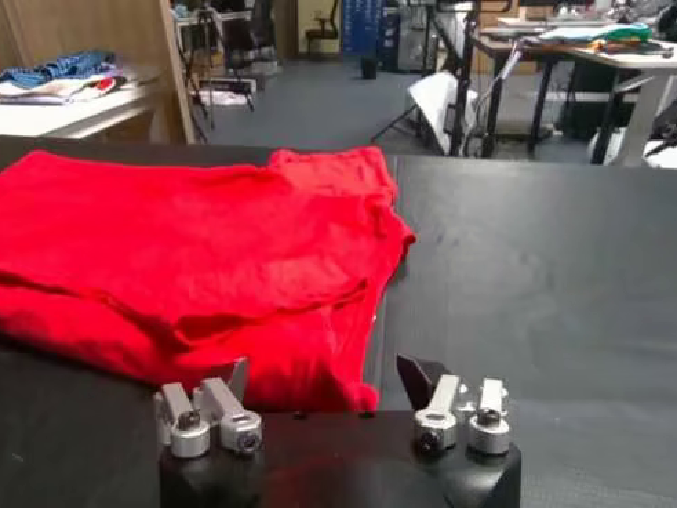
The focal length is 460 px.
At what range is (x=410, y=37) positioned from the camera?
5723mm

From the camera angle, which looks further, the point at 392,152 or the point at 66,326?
the point at 392,152

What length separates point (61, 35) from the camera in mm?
1361

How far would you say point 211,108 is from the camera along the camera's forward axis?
14.069 ft

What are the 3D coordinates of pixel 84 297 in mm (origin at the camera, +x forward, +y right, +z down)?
(297, -174, 30)

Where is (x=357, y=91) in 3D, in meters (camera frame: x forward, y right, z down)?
(4.925, 0.195, -1.732)

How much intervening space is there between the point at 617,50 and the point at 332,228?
1.436 m

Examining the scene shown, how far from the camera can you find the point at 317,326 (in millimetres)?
265

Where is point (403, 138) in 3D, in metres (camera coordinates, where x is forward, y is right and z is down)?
(3.436, 0.471, -0.852)

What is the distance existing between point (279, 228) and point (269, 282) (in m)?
0.105

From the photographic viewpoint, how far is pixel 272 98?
15.496ft

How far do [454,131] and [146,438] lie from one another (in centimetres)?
220.5

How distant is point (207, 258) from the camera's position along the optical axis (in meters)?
0.358

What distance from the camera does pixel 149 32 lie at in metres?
1.386

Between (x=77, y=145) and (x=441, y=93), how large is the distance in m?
2.910

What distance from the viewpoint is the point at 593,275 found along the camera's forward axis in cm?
36.3

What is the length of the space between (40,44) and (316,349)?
1615 mm

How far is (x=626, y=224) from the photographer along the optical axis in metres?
0.436

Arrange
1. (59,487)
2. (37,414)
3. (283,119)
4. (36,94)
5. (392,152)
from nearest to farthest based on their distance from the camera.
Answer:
(59,487)
(37,414)
(36,94)
(392,152)
(283,119)

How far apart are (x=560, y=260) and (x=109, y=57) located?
1.179m

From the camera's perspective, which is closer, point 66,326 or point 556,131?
point 66,326

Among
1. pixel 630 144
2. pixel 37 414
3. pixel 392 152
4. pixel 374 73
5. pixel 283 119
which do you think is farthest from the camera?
pixel 374 73

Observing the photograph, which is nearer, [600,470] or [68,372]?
[600,470]
